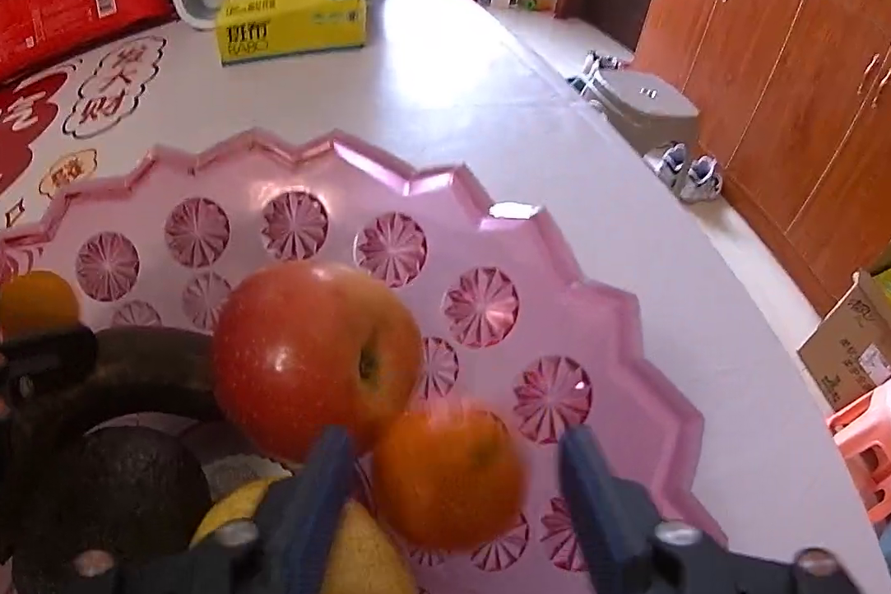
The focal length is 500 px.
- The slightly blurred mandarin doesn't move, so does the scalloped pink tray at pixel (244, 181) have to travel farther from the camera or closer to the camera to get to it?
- Closer
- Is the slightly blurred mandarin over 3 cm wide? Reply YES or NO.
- YES
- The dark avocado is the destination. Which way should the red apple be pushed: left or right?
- Left
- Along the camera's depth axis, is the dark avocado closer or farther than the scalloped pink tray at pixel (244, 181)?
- Closer
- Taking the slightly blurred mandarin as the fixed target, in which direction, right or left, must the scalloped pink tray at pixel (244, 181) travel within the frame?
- Right
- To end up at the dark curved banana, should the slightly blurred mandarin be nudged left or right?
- Left
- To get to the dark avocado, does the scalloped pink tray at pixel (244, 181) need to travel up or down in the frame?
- Down
